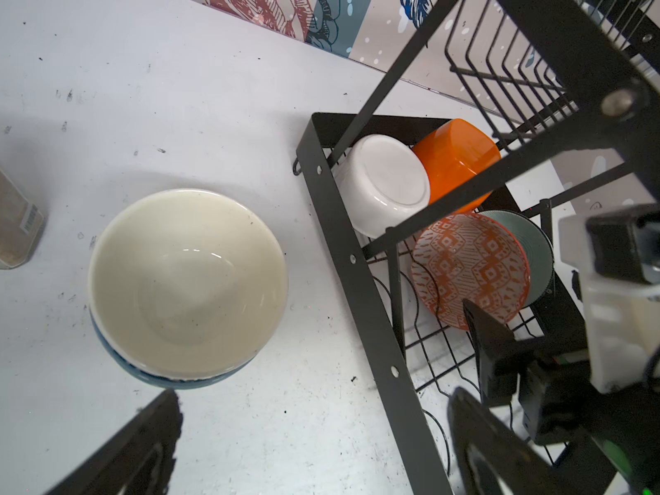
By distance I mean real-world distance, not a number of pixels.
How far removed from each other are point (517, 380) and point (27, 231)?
358 mm

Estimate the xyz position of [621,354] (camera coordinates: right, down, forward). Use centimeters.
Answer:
(15.2, 5.2, 15.7)

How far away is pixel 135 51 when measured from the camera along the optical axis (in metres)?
0.310

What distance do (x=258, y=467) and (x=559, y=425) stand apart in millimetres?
210

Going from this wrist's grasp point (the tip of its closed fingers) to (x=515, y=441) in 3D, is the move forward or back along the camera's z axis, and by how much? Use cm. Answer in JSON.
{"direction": "back", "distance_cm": 2.5}

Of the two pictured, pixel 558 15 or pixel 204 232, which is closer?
pixel 558 15

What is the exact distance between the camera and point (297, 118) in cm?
38.3

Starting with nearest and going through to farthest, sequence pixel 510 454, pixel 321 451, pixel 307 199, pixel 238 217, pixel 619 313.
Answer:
pixel 510 454 → pixel 619 313 → pixel 238 217 → pixel 321 451 → pixel 307 199

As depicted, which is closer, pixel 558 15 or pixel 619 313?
pixel 558 15

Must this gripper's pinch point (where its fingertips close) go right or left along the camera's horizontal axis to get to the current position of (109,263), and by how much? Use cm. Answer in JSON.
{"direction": "left", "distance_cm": 12.1}

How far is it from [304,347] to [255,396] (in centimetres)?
5.9

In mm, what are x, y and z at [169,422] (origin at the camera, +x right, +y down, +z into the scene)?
(-52, 53, 88)

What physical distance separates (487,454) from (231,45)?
47.6 cm

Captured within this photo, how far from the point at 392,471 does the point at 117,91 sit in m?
0.455

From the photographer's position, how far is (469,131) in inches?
13.76

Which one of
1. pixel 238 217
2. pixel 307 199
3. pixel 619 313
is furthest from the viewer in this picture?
pixel 307 199

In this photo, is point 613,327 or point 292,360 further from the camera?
point 292,360

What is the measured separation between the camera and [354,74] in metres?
0.480

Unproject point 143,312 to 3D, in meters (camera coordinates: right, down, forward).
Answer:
(-0.124, 0.040, 0.178)

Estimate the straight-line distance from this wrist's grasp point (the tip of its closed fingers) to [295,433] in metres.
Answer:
0.179

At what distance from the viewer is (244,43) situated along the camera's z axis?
15.48 inches

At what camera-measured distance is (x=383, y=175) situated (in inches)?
11.64

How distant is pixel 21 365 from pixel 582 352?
1.195 ft

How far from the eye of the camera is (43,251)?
0.208 m

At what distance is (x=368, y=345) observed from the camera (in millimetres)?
269

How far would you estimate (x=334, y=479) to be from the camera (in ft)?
0.793

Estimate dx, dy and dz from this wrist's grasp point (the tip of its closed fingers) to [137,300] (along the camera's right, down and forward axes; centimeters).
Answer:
(-12.0, -1.7, 8.0)
